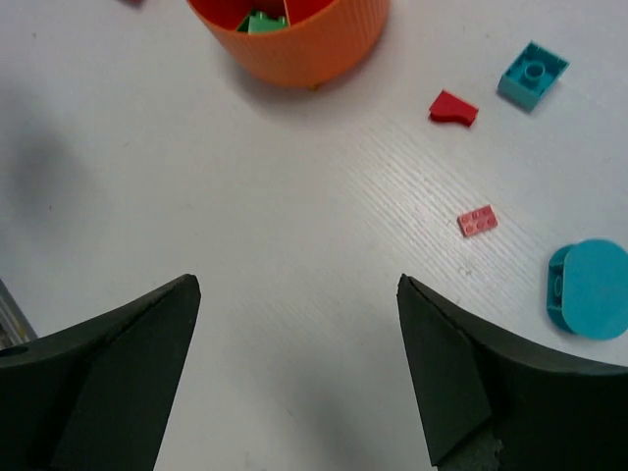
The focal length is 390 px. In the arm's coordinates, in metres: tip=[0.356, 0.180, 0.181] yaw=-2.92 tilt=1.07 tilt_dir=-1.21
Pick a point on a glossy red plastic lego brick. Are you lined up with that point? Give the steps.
Glossy red plastic lego brick: pixel (481, 220)
Spot straight below the gripper: (358, 295)
Offset right in the picture ≈ 0.093 m
Offset up in the picture ≈ 0.054 m
Picture right, in the arm's axes = (cos(yaw), sin(yaw)) = (cos(-2.92), sin(-2.92)) = (-0.976, -0.220)
Picture up, in the arm's axes = (-sin(yaw), cos(yaw)) = (0.220, -0.976)
Move = offset right × picture right + offset up × picture up = 0.093 × (-0.976, -0.220) + 0.054 × (0.220, -0.976) = (-0.079, -0.073) m
Target = tip + move = (0.356, 0.180) + (-0.079, -0.073) = (0.277, 0.107) m
Length of the move = √((-0.079)² + (-0.073)²) = 0.108 m
Lined up (within 0.02 m)? 0.108 ≥ 0.02, so no
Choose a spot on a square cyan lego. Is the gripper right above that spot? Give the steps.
Square cyan lego: pixel (537, 68)
Spot straight below the gripper: (358, 295)
Offset right in the picture ≈ 0.135 m
Offset up in the picture ≈ 0.159 m
Picture right, in the arm's axes = (cos(yaw), sin(yaw)) = (cos(-2.92), sin(-2.92)) = (-0.976, -0.220)
Picture up, in the arm's axes = (-sin(yaw), cos(yaw)) = (0.220, -0.976)
Move = offset right × picture right + offset up × picture up = 0.135 × (-0.976, -0.220) + 0.159 × (0.220, -0.976) = (-0.097, -0.185) m
Target = tip + move = (0.356, 0.180) + (-0.097, -0.185) = (0.259, -0.005) m
Length of the move = √((-0.097)² + (-0.185)²) = 0.209 m
Lined up (within 0.02 m)? 0.209 ≥ 0.02, so no
